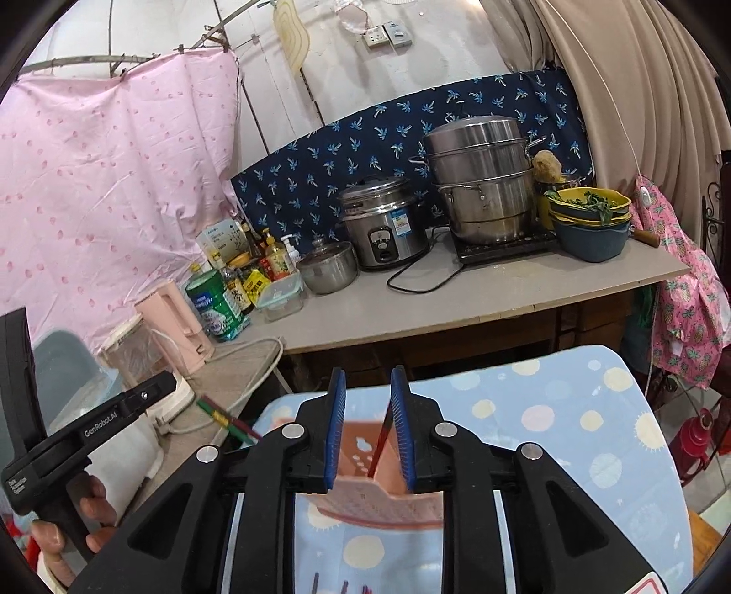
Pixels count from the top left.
Q: Need depth of the surface at (x=148, y=269) from the camera. (Unit: mm) Format: JSON
A: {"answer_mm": 668}
Q: How far off is the red chopstick near (x=382, y=441) from the surface at (x=288, y=365)? (Unit: mm) Format: JSON
A: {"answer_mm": 595}
Q: Give me the difference in range between the surface at (x=315, y=173) and the red chopstick near (x=382, y=441), the first being farther. (Unit: mm) Format: JSON
A: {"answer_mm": 780}
Q: checking depth order, the surface at (x=288, y=365) or the surface at (x=547, y=420) nearer the camera? Format: JSON
A: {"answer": "surface at (x=547, y=420)"}
